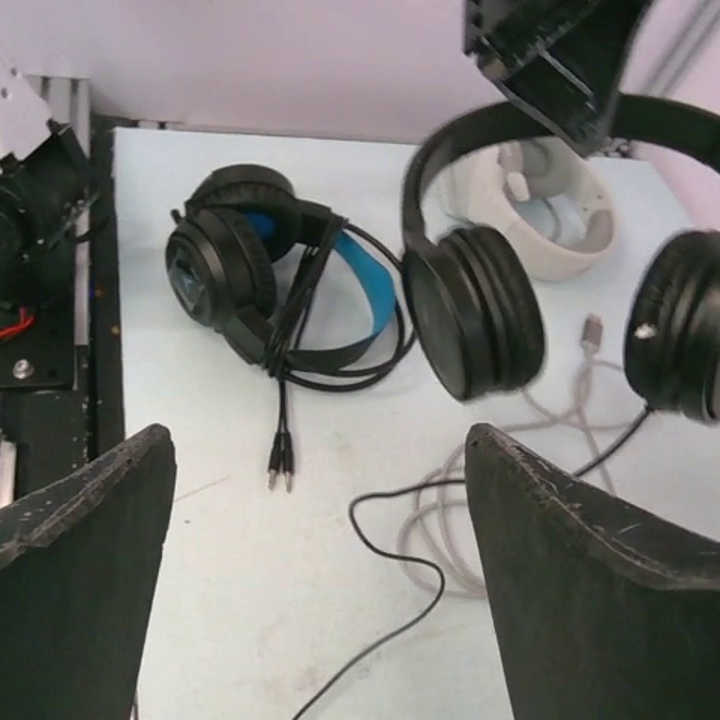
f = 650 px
Input: Align with the small thin black on-ear headphones at x=710, y=293: left or right? Format: JSON
Output: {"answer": "right"}
Input: Along the approach vector, what's the offset from the TCP to the small thin black on-ear headphones at x=710, y=293 (centimeters)? Format: JSON
Output: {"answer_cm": 7.2}
